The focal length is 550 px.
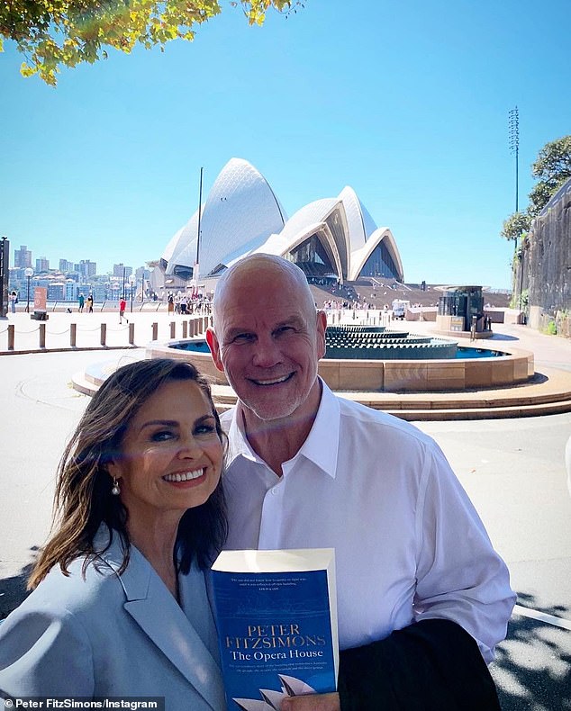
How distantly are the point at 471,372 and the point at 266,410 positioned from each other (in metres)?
7.83

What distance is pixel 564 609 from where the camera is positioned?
2770 millimetres

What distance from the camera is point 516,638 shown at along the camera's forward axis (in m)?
2.53

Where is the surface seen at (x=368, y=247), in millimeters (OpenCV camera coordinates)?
(9798, -12763, 64625)

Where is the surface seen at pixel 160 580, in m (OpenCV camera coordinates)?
(-0.24, 0.44, 1.07)

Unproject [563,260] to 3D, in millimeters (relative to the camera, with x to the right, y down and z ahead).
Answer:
(11519, -3939, 22781)

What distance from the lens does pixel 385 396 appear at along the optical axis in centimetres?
767

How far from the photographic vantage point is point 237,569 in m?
0.88

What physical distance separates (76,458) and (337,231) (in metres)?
60.4

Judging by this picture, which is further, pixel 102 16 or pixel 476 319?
pixel 476 319

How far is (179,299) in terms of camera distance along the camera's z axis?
46.2 metres

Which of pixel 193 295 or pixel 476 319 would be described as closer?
pixel 476 319

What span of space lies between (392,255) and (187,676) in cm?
7091

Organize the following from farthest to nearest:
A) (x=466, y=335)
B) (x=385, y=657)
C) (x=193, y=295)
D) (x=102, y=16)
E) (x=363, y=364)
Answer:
(x=193, y=295)
(x=466, y=335)
(x=363, y=364)
(x=102, y=16)
(x=385, y=657)

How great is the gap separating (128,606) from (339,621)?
450 millimetres

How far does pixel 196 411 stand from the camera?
1216mm

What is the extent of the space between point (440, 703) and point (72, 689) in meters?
0.69

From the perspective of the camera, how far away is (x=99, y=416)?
1.22 metres

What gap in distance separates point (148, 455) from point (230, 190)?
64.4 metres

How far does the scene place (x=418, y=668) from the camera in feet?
3.57

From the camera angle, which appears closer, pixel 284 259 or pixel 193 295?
pixel 284 259

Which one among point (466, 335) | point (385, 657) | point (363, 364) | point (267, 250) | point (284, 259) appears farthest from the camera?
point (267, 250)

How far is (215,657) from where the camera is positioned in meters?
1.05
